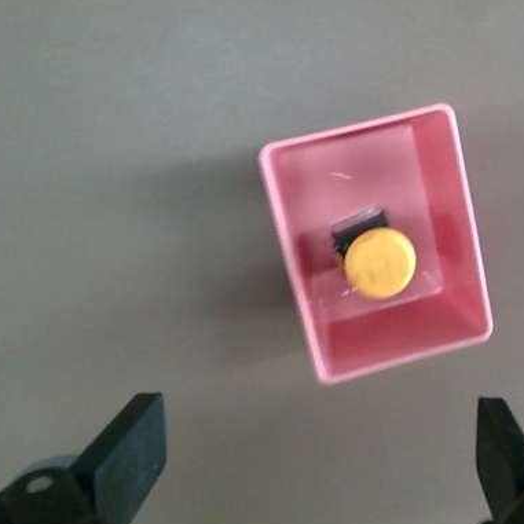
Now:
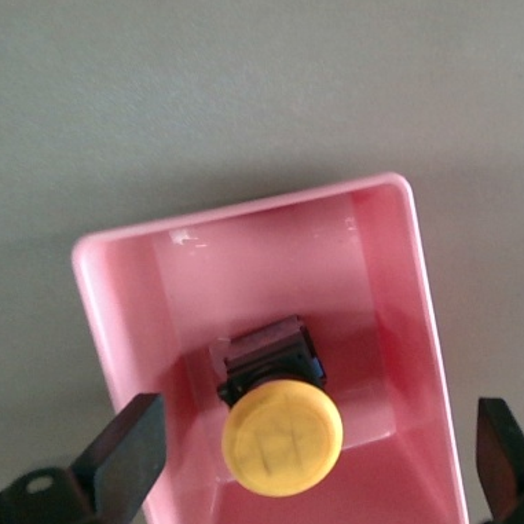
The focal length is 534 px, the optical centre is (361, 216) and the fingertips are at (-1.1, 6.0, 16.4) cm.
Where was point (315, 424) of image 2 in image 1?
[399, 253]
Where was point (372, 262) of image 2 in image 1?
[426, 170]
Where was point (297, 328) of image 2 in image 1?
[380, 211]
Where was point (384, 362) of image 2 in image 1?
[436, 240]
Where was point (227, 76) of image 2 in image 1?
[328, 47]
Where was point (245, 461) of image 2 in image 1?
[360, 274]
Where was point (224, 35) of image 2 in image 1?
[325, 19]
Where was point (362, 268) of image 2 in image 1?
[420, 176]
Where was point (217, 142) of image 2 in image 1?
[323, 90]
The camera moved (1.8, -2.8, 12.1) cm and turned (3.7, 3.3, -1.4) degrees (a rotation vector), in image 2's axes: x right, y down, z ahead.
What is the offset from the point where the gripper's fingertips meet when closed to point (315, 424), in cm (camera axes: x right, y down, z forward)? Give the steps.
Same point in image 1: (399, 253)
Lens distortion: small
With the camera's turn undone = (399, 253) rotated by (-3.7, -3.3, 1.4) degrees = (367, 288)
Parallax in y = 288 - 424 = -136 px
Pixels from centre = 288 - 216 = 72 px
Depth = (focal length * move down - pixels from centre * move ahead) / parallax = (534 * (-2.8) - 72 * 12.1) / (-136) = (-1495.2 - 871.2) / (-136) = -2366.4 / (-136) = 17.4 cm
Right of the camera = (x - centre x) * depth / focal length = (315 - 361) * 17.4 / 534 = -1.5 cm
Down from the camera = (y - centre y) * depth / focal length = (424 - 216) * 17.4 / 534 = 6.8 cm
Offset = (right, down, depth) - fingertips = (-1.5, 6.8, 17.4) - (-1.1, 6.0, 16.4) = (-0.4, 0.8, 1.0) cm
Would the fingertips close on that exact spot? maybe
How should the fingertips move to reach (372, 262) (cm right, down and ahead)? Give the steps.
Same point in image 1: (426, 170)
Lens distortion: small
With the camera's turn undone = (426, 170) rotated by (-3.7, -3.3, 1.4) degrees = (395, 206)
Parallax in y = 206 - 262 = -56 px
Pixels from centre = 206 - 216 = -10 px
Depth = (focal length * move down - pixels from centre * move ahead) / parallax = (534 * (-2.8) - (-10) * 12.1) / (-56) = (-1495.2 - (-121)) / (-56) = -1374.2 / (-56) = 24.5 cm
Right of the camera = (x - centre x) * depth / focal length = (372 - 361) * 24.5 / 534 = 0.5 cm
Down from the camera = (y - centre y) * depth / focal length = (262 - 216) * 24.5 / 534 = 2.1 cm
Offset = (right, down, depth) - fingertips = (0.5, 2.1, 24.5) - (-1.1, 6.0, 16.4) = (1.6, -3.9, 8.1) cm
Would the fingertips close on that exact spot? no
